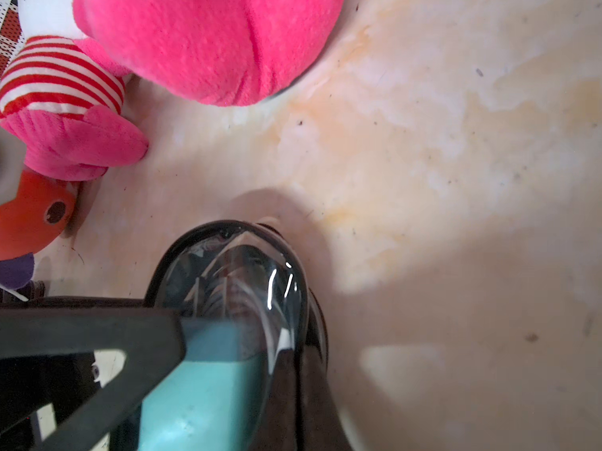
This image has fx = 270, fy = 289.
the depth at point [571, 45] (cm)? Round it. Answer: approx. 8 cm
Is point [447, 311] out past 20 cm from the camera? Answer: no
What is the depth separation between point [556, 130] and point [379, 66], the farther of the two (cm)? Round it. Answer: approx. 3 cm
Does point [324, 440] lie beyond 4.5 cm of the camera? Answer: yes
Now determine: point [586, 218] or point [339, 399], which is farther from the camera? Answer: point [339, 399]
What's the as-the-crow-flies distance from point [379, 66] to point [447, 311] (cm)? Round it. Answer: approx. 9 cm
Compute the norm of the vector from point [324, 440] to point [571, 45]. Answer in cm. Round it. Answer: approx. 12 cm
